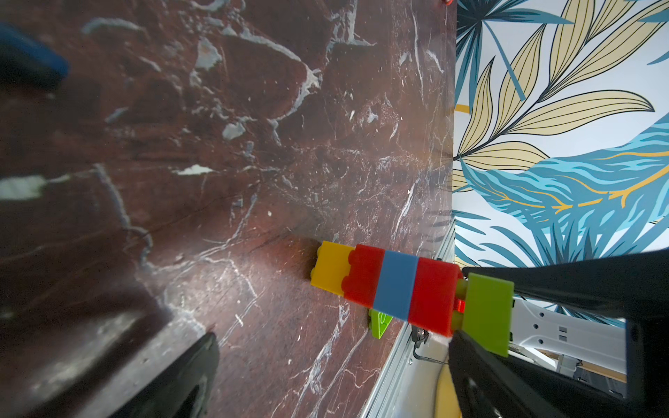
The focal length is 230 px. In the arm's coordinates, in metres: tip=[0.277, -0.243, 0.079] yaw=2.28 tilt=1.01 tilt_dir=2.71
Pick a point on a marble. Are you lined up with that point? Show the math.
Marble: pixel (240, 131)
Spot straight below the gripper: (240, 297)
Error right in the picture ≈ 0.004 m
Error up in the picture ≈ 0.085 m
Picture right, in the arm's axes = (cos(yaw), sin(yaw)) = (cos(2.28), sin(2.28)) = (-0.651, 0.759)
Picture up, in the arm's axes = (-sin(yaw), cos(yaw)) = (-0.759, -0.651)
Move = error right * picture right + error up * picture up = 0.004 * (-0.651, 0.759) + 0.085 * (-0.759, -0.651) = (-0.067, -0.052) m
Goal = tip + move = (0.277, -0.243) + (-0.067, -0.052) = (0.210, -0.295) m
Distance to move = sqrt((-0.067)^2 + (-0.052)^2) = 0.085 m
Lined up (within 0.02 m)? 0.085 >= 0.02, so no
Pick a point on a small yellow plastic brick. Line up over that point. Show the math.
Small yellow plastic brick: pixel (331, 270)
Spot straight below the gripper: (240, 297)
Error right in the picture ≈ 0.057 m
Error up in the picture ≈ 0.001 m
Picture right, in the arm's axes = (cos(yaw), sin(yaw)) = (cos(2.28), sin(2.28)) = (-0.651, 0.759)
Picture up, in the arm's axes = (-sin(yaw), cos(yaw)) = (-0.759, -0.651)
Move = error right * picture right + error up * picture up = 0.057 * (-0.651, 0.759) + 0.001 * (-0.759, -0.651) = (-0.038, 0.043) m
Goal = tip + move = (0.277, -0.243) + (-0.038, 0.043) = (0.239, -0.200) m
Distance to move = sqrt((-0.038)^2 + 0.043^2) = 0.057 m
Lined up before the move (within 0.02 m)? 0.057 >= 0.02, so no
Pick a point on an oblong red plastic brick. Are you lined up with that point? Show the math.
Oblong red plastic brick: pixel (366, 257)
Spot straight below the gripper: (240, 297)
Error right in the picture ≈ 0.058 m
Error up in the picture ≈ 0.015 m
Picture right, in the arm's axes = (cos(yaw), sin(yaw)) = (cos(2.28), sin(2.28)) = (-0.651, 0.759)
Picture up, in the arm's axes = (-sin(yaw), cos(yaw)) = (-0.759, -0.651)
Move = error right * picture right + error up * picture up = 0.058 * (-0.651, 0.759) + 0.015 * (-0.759, -0.651) = (-0.049, 0.034) m
Goal = tip + move = (0.277, -0.243) + (-0.049, 0.034) = (0.228, -0.209) m
Distance to move = sqrt((-0.049)^2 + 0.034^2) = 0.060 m
Lined up (within 0.02 m)? 0.060 >= 0.02, so no
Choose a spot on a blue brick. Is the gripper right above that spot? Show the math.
Blue brick: pixel (393, 289)
Spot straight below the gripper: (240, 297)
Error right in the picture ≈ 0.049 m
Error up in the picture ≈ 0.004 m
Picture right, in the arm's axes = (cos(yaw), sin(yaw)) = (cos(2.28), sin(2.28)) = (-0.651, 0.759)
Picture up, in the arm's axes = (-sin(yaw), cos(yaw)) = (-0.759, -0.651)
Move = error right * picture right + error up * picture up = 0.049 * (-0.651, 0.759) + 0.004 * (-0.759, -0.651) = (-0.035, 0.035) m
Goal = tip + move = (0.277, -0.243) + (-0.035, 0.035) = (0.242, -0.208) m
Distance to move = sqrt((-0.035)^2 + 0.035^2) = 0.049 m
Lined up (within 0.02 m)? 0.049 >= 0.02, so no
